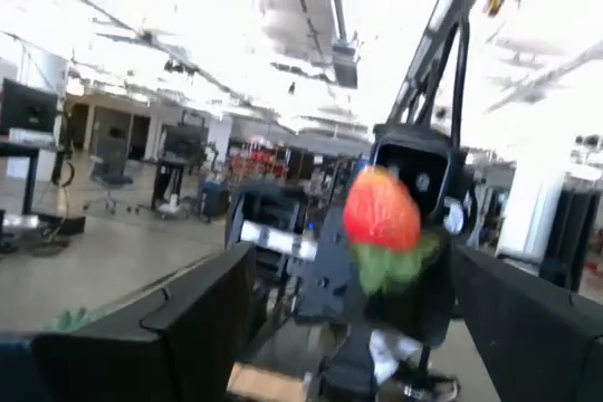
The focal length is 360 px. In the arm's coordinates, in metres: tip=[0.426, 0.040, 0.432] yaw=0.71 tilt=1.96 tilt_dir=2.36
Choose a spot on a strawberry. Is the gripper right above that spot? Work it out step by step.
Strawberry: pixel (382, 212)
Going straight down, the gripper lands at: (356, 266)
Error right in the picture ≈ 0.003 m
Error up in the picture ≈ -0.009 m, after correcting for the viewing angle (in raw pixels, the point is above the landing spot)
Picture right, in the arm's axes = (cos(yaw), sin(yaw)) = (cos(0.71), sin(0.71)) = (0.758, 0.652)
Picture up, in the arm's axes = (-sin(yaw), cos(yaw)) = (-0.652, 0.758)
Move = error right × picture right + error up × picture up = 0.003 × (0.758, 0.652) + (-0.009) × (-0.652, 0.758) = (0.008, -0.005) m
Goal = tip + move = (0.426, 0.040) + (0.008, -0.005) = (0.434, 0.035) m
Length of the move = √(0.008² + (-0.005)²) = 0.009 m
Lined up (within 0.02 m)? 0.009 < 0.02, so yes
